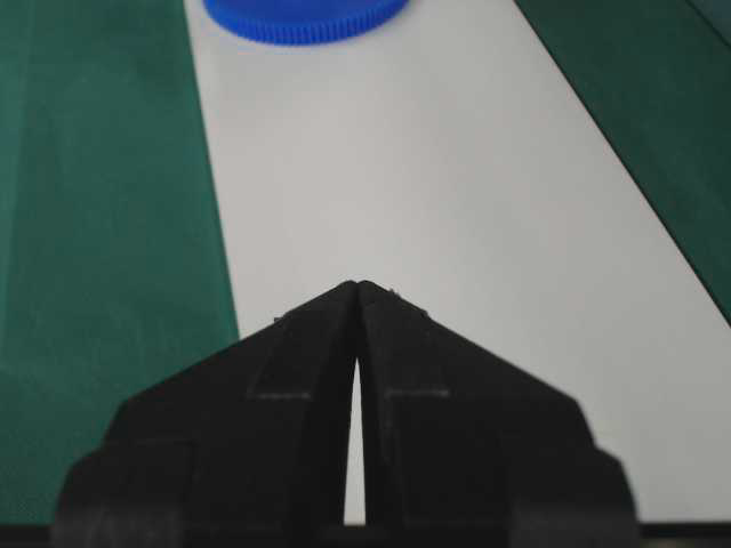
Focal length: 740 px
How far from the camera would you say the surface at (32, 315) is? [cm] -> I'd estimate 38.3 cm.
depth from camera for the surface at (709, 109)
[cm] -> Looks like 39.9 cm.
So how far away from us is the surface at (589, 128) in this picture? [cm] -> Maybe 40.3 cm.
